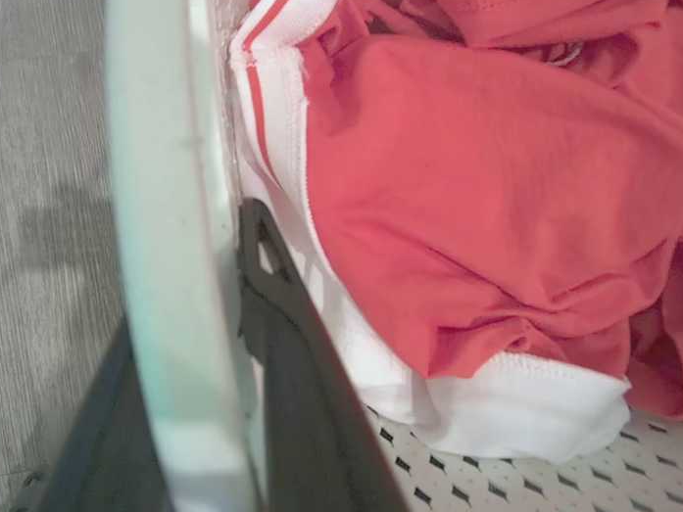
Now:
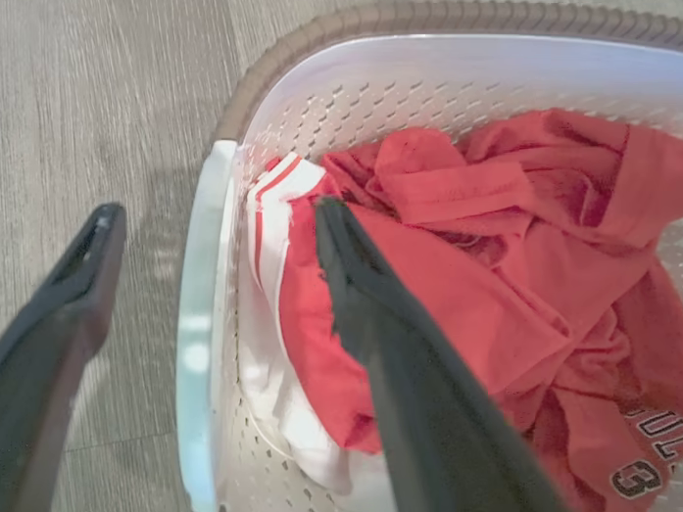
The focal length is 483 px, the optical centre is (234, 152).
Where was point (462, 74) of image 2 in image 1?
out of view
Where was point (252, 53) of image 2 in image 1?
out of view
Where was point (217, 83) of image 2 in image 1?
out of view
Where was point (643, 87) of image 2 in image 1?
out of view
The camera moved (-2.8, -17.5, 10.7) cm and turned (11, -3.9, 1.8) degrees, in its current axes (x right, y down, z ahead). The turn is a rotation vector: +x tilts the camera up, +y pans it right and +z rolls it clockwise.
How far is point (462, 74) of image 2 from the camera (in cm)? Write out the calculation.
In image 1: out of view, so can't triangulate
Estimated depth ≈ 21.9 cm
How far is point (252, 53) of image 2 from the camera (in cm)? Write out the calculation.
In image 1: out of view, so can't triangulate
Estimated depth ≈ 34.5 cm
